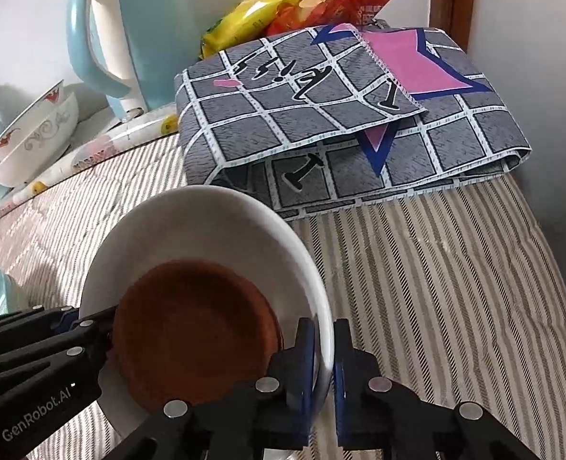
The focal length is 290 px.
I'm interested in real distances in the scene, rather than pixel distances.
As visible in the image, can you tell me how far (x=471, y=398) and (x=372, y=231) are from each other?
4.76 inches

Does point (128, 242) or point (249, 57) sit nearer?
point (128, 242)

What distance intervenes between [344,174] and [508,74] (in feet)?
1.022

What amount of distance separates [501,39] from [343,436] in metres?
0.456

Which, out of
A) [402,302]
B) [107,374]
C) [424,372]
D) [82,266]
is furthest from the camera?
[82,266]

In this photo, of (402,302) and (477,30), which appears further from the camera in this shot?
(477,30)

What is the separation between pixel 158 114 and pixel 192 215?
20.7 centimetres

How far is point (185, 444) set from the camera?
2.18 inches

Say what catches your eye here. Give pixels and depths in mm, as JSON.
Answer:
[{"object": "pale blue kettle", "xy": [126, 37], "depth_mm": 233}, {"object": "folded grey checked cloth", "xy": [341, 118], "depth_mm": 187}, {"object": "brown saucer-like dish", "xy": [195, 333], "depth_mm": 118}]

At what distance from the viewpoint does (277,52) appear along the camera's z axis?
22.2 centimetres

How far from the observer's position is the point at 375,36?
210mm

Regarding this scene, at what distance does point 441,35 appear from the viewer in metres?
0.214

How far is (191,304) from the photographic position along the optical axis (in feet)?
0.396

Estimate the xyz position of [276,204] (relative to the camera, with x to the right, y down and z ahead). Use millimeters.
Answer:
(-4, -17, 196)

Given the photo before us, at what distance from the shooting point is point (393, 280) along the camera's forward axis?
162 millimetres

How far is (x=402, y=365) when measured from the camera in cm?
13.4

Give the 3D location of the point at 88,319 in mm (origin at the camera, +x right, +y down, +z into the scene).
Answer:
(-94, 39, 112)

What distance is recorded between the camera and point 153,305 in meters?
0.119
